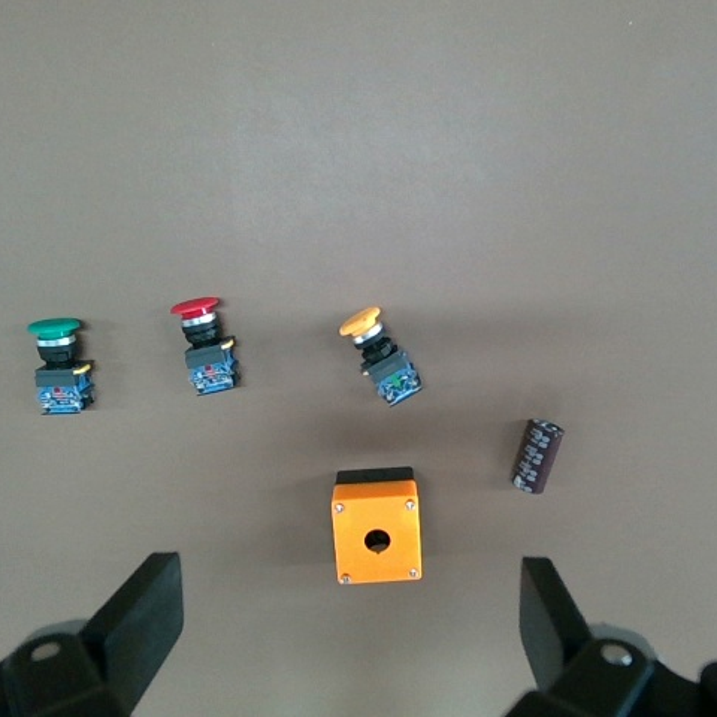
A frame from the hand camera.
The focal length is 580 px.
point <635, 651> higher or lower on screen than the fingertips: lower
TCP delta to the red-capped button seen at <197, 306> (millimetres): left: 147, then up: 68, then forward: 319
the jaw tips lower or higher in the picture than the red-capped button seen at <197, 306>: lower
